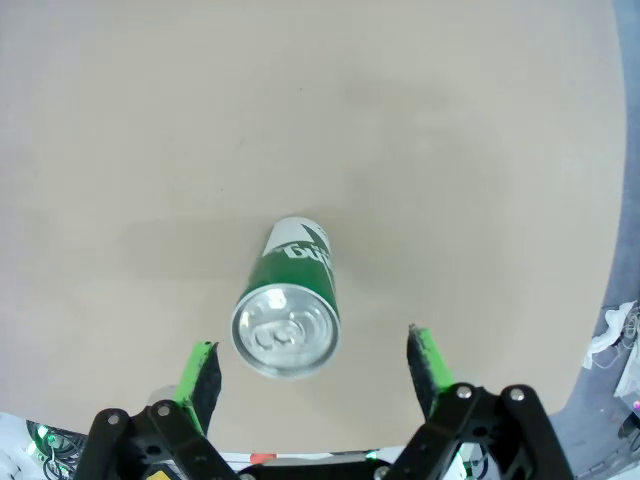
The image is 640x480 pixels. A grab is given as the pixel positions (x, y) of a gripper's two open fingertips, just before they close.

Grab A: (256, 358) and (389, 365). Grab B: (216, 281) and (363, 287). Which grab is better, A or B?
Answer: B

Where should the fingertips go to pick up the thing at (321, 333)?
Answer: [[220, 297], [357, 314]]

